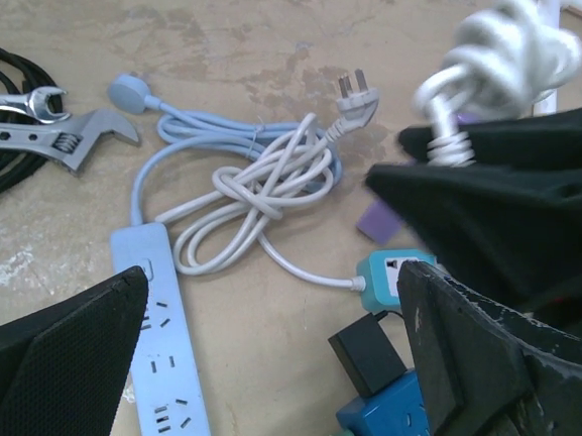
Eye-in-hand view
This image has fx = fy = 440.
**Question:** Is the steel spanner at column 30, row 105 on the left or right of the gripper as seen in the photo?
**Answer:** left

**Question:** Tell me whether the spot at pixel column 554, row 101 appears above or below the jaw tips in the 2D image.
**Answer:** above

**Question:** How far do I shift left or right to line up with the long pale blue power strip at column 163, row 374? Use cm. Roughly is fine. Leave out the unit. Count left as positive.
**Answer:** 9

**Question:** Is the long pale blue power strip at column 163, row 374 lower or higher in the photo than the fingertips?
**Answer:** lower

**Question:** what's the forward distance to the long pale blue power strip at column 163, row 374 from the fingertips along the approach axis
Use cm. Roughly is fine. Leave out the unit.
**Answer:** 3

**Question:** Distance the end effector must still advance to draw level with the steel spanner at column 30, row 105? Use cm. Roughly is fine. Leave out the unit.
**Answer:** 23

